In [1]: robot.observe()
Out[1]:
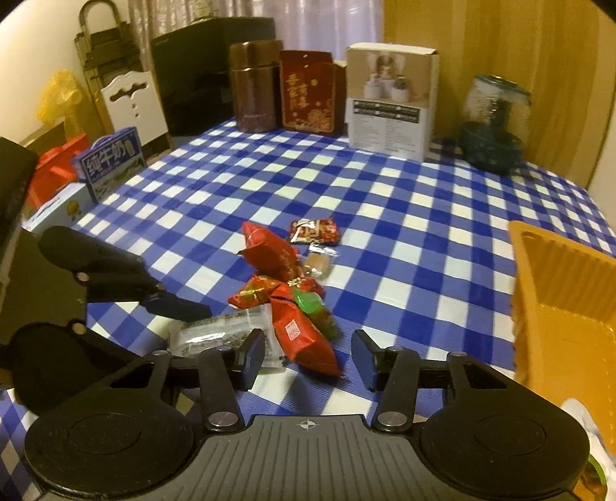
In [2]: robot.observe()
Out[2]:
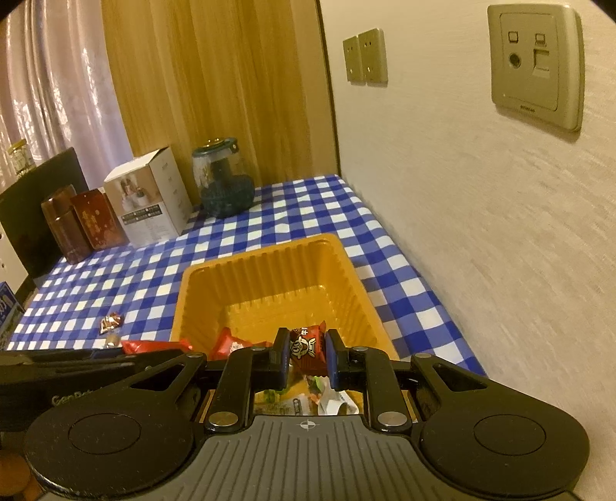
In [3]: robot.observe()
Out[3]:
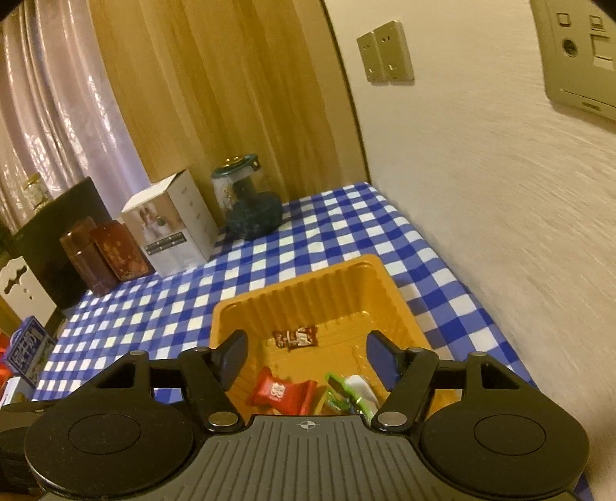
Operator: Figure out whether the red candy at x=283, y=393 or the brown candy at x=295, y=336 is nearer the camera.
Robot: The red candy
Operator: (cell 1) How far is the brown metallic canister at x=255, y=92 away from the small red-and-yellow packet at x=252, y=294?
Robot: 44.4 cm
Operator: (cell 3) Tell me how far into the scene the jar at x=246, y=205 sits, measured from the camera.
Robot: 55.3 cm
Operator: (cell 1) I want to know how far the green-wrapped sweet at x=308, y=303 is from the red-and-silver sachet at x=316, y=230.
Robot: 12.7 cm
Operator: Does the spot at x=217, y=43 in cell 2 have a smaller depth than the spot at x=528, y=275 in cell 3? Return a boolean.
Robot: False
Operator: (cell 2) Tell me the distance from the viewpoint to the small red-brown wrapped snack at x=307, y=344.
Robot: 12.7 cm
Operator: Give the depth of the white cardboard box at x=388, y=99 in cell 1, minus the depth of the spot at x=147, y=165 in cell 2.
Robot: -10.8 cm
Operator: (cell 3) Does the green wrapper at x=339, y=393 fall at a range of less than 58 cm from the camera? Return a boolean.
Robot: True
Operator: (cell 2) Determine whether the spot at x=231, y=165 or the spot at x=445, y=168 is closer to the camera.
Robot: The spot at x=445, y=168
